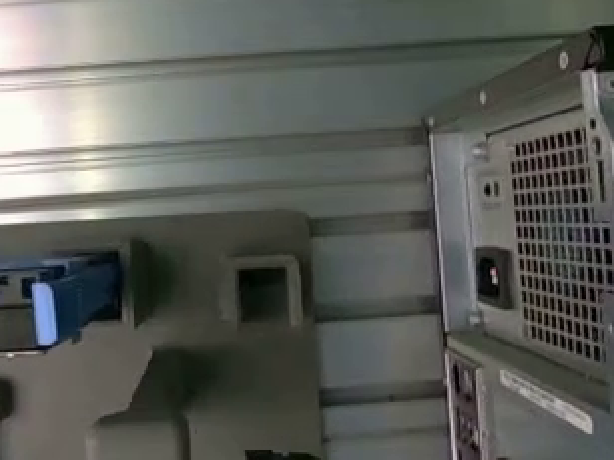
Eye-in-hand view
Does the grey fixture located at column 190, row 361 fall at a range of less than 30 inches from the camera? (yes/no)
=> Yes
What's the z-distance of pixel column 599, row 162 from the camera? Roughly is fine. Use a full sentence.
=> Pixel column 599, row 162 is at a depth of 8 inches.
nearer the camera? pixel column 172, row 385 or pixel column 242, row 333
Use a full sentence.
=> Looking at pixel column 172, row 385 and pixel column 242, row 333, what sits nearer the lens is pixel column 172, row 385.
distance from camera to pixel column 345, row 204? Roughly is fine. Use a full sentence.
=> Relative to the camera, pixel column 345, row 204 sits at a depth of 15 inches.
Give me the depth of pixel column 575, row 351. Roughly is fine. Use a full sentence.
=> The z-distance from the camera to pixel column 575, row 351 is 11 inches.
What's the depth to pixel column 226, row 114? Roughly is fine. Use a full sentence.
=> In camera coordinates, pixel column 226, row 114 has a depth of 14 inches.
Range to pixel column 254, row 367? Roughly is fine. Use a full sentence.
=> Seen from the camera, pixel column 254, row 367 lies at a depth of 14 inches.
